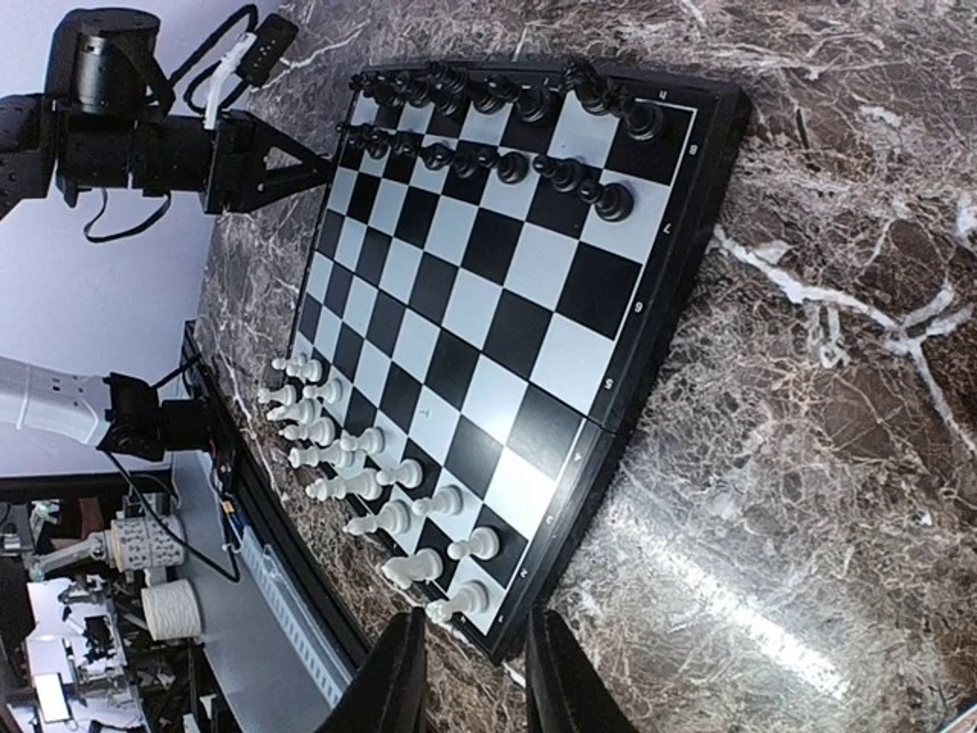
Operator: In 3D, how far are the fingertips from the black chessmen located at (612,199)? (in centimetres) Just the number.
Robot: 15.7
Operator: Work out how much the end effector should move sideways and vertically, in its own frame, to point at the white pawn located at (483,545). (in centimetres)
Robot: 0.3 to the right, 8.9 down
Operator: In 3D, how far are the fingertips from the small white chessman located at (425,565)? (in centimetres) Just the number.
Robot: 17.6
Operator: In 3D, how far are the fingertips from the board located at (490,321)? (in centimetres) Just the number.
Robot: 16.6
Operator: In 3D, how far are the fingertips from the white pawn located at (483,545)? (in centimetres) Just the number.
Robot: 14.4
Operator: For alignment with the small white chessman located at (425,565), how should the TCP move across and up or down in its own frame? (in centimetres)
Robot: 2.7 to the left, 11.8 down
